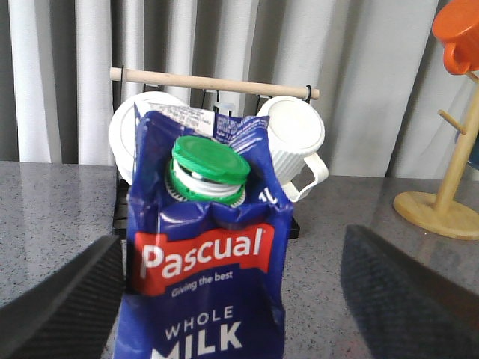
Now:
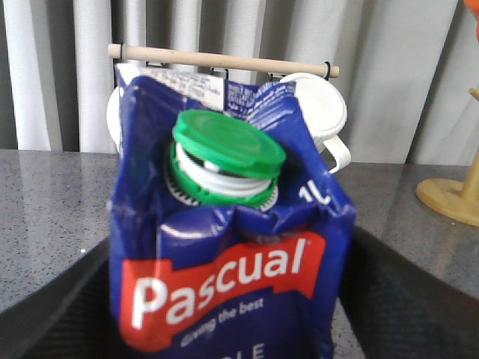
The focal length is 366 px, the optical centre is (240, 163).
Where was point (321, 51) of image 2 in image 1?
[305, 72]
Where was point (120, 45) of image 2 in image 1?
[120, 70]
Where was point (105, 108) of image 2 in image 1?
[105, 123]
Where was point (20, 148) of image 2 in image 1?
[22, 160]
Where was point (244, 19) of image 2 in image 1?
[234, 43]
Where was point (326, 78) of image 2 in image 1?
[307, 100]
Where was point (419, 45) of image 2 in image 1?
[396, 68]
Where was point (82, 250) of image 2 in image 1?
hidden
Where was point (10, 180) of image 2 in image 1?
[13, 191]
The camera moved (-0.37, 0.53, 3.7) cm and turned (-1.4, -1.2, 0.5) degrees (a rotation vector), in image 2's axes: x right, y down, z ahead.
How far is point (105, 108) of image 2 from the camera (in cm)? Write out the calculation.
In image 1: (105, 123)
Lens distortion: small
Without the rotation = (105, 123) rotated by (1.4, 1.2, -0.5) degrees = (113, 115)
Shift in x = 113 − 105 = 8 px, too small to triangulate
Depth by eye ≈ 51.9 cm
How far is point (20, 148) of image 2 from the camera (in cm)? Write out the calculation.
In image 1: (22, 160)
Lens distortion: small
Without the rotation = (22, 160) rotated by (1.4, 1.2, -0.5) degrees = (32, 153)
Shift in x = 32 − 20 = 12 px
Pixels from centre = 32 − 240 = -208 px
Depth = (focal length × move right − pixels from centre × move ahead) / shift = (366 × (-0.37) − (-208) × 3.7) / 12 = (-135.42 − (-769.6)) / 12 = 634.18 / 12 = 52.8 cm
